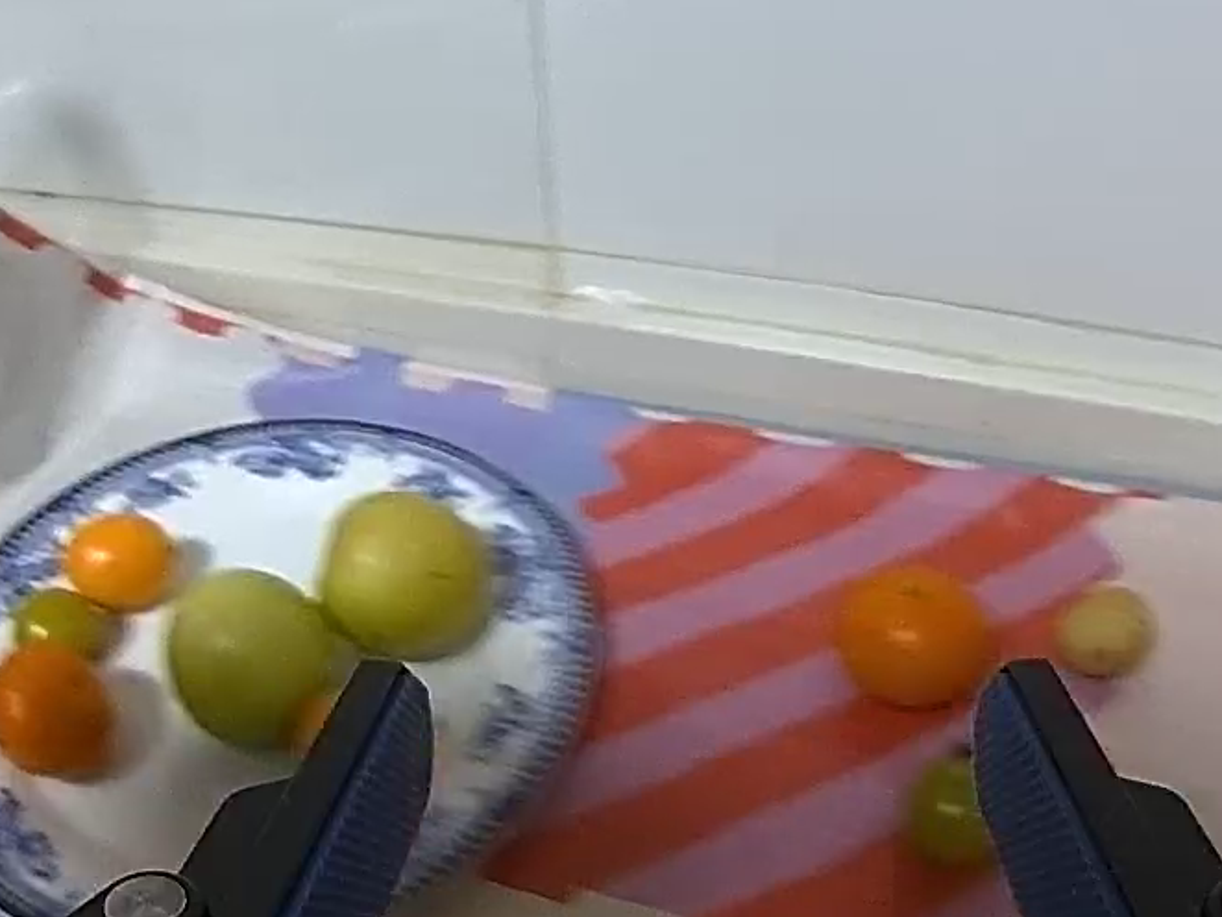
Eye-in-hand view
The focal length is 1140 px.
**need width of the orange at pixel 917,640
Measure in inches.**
1.6

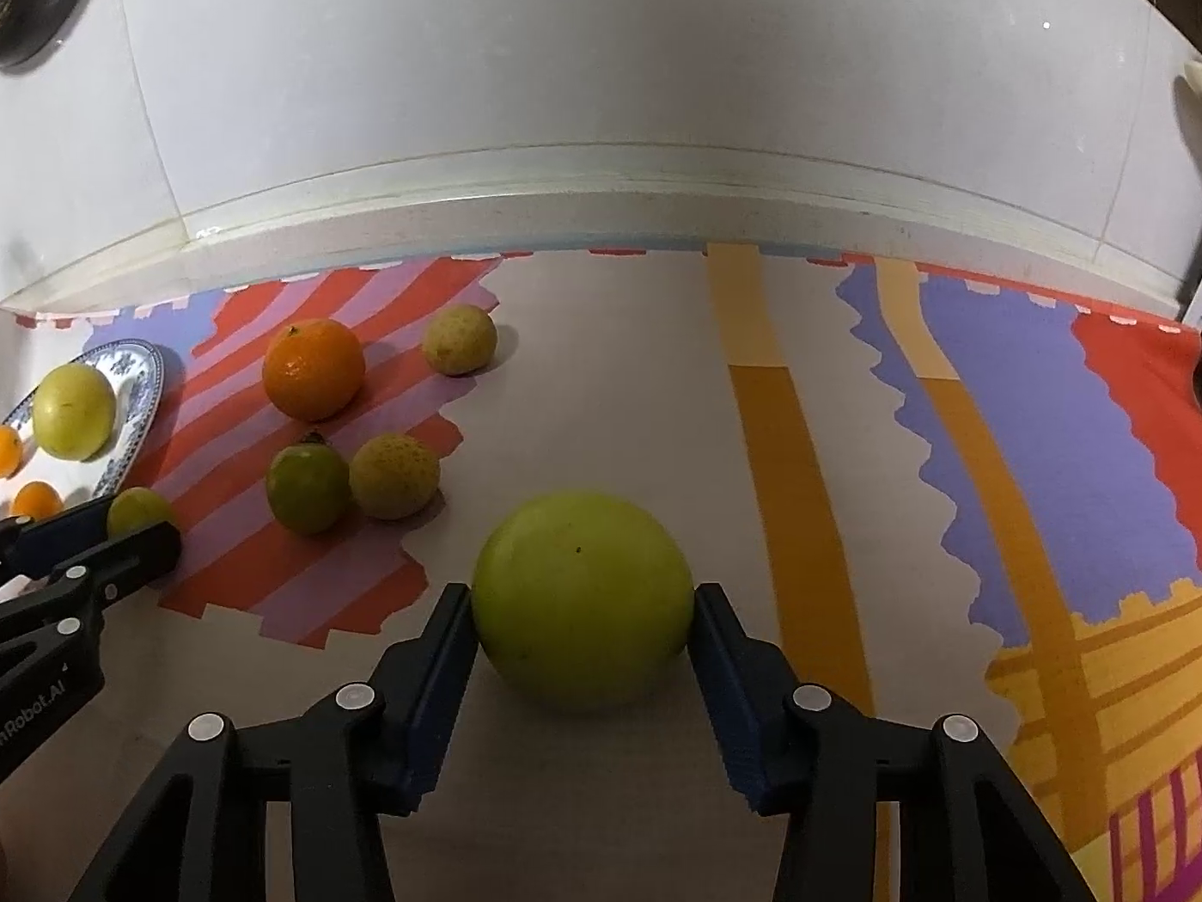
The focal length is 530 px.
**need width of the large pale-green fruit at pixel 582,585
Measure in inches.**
1.7

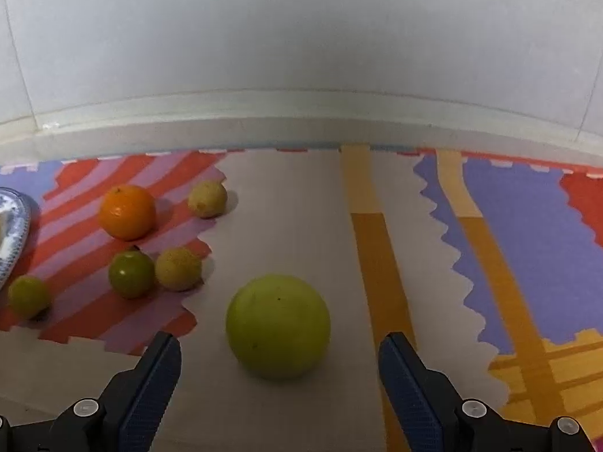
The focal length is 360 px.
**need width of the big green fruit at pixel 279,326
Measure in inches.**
1.8

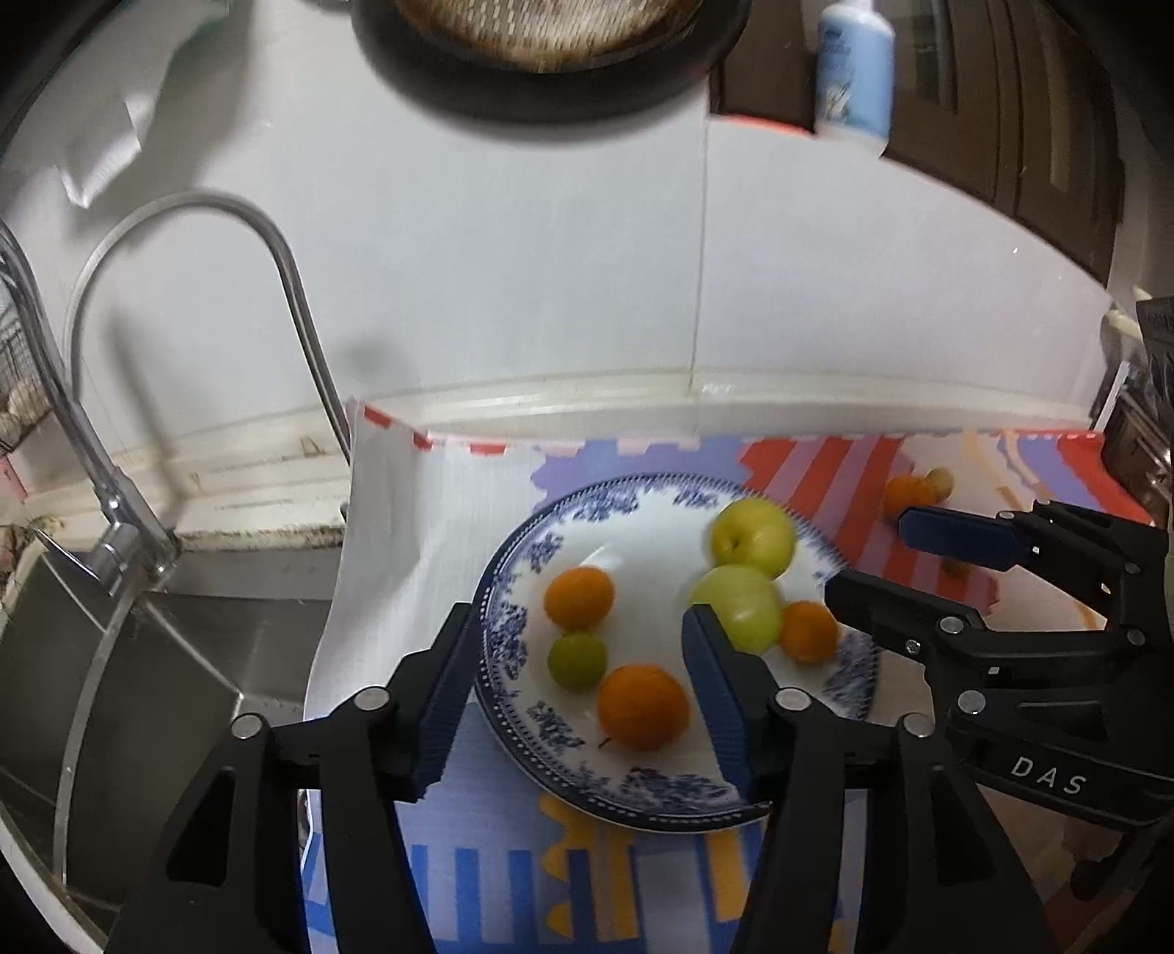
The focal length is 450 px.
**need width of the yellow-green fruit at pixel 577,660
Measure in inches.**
1.1

